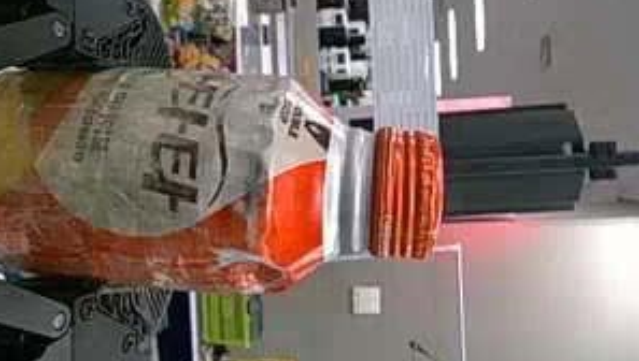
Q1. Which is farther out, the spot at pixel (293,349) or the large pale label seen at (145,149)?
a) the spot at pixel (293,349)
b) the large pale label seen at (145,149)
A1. a

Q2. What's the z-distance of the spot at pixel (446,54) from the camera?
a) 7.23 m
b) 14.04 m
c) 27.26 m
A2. a

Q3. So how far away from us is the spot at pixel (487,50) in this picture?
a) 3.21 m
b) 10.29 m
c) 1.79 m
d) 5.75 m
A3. d

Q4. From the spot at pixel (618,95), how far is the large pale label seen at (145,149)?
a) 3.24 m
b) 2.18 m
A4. a

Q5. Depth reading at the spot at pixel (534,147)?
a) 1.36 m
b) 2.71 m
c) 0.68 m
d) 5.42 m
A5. a

